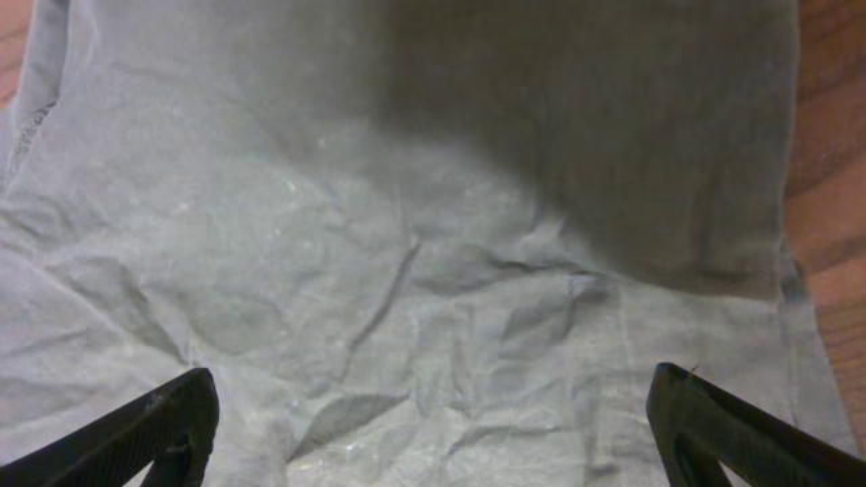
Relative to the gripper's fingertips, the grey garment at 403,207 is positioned 0.01 meters left, 0.01 meters up and 0.08 meters forward.
